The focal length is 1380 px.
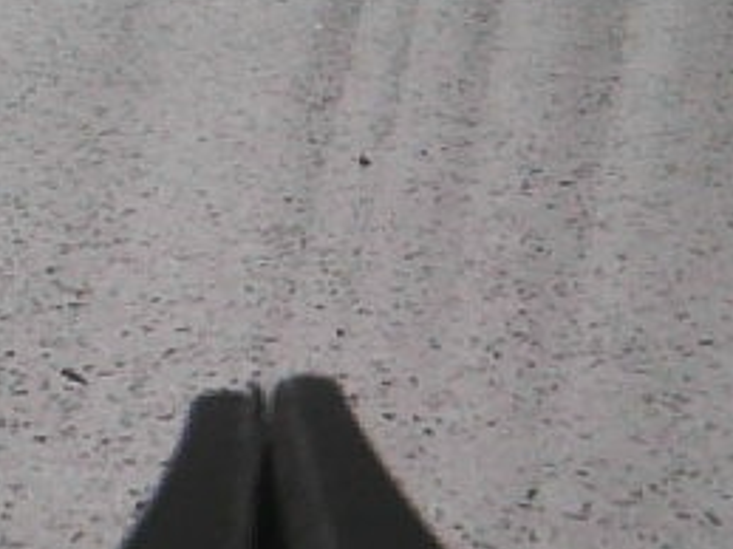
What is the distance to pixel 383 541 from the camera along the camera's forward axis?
89 millimetres

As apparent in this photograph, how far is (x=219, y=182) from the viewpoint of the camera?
353 millimetres

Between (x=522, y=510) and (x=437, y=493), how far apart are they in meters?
0.015

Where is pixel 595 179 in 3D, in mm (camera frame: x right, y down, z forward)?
(62, -26, 379)

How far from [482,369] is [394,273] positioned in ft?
0.130

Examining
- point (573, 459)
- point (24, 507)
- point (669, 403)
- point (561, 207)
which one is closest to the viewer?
point (24, 507)

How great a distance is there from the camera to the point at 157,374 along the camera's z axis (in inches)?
10.97

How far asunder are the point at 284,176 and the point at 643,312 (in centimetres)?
9.7

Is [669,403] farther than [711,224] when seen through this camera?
No

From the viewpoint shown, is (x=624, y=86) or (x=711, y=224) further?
(x=624, y=86)

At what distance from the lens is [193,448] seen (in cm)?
10.2

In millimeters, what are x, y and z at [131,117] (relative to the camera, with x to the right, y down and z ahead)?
(-65, -43, 380)

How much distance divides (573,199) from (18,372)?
158 millimetres

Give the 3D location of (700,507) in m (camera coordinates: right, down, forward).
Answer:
(0.060, 0.042, 0.265)

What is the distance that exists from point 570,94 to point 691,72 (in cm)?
5.2

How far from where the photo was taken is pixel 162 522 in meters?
0.092

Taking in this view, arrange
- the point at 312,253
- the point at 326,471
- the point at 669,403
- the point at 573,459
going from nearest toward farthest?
1. the point at 326,471
2. the point at 573,459
3. the point at 669,403
4. the point at 312,253

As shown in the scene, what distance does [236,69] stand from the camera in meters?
0.418

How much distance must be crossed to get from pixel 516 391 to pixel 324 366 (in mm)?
39

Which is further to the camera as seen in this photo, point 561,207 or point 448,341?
point 561,207

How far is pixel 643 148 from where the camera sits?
0.399 meters

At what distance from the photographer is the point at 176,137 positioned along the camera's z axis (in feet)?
1.223

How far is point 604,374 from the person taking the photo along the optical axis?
0.976 ft
